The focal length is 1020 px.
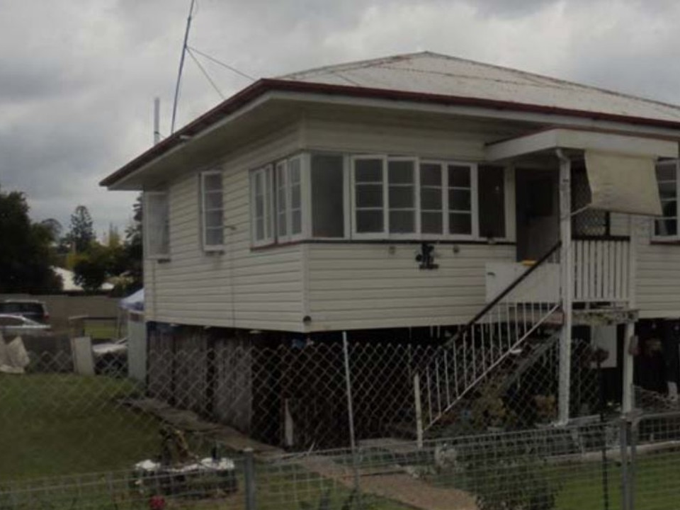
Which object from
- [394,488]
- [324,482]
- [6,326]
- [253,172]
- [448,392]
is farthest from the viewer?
[6,326]

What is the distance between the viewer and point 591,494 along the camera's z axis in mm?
7487

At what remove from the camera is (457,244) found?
1314 centimetres

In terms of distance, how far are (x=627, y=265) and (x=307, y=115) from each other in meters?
4.50

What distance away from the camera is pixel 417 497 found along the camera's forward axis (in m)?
7.31

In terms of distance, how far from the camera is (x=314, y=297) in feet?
40.4

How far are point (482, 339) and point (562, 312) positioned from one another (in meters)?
1.28

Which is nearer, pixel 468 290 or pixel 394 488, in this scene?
pixel 394 488

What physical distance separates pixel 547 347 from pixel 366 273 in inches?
94.1

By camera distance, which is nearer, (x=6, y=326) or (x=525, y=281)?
(x=525, y=281)

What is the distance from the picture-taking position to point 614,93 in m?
17.7

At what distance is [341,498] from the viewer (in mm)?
6187

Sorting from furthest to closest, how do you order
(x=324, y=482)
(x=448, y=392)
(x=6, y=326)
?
(x=6, y=326) → (x=448, y=392) → (x=324, y=482)

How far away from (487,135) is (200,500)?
7.93 metres

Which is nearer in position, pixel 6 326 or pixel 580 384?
pixel 580 384

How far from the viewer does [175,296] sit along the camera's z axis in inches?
719

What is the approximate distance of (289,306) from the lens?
1270cm

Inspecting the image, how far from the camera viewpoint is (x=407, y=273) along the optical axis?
1284 centimetres

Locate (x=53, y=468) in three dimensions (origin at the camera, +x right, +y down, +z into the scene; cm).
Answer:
(-331, 247, 1189)

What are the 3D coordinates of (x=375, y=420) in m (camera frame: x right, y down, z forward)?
(0.44, 2.07, 12.75)

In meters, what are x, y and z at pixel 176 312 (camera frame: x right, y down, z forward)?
(-2.92, 1.02, 18.24)

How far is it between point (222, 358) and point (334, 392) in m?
3.61

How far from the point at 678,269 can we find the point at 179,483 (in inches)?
435
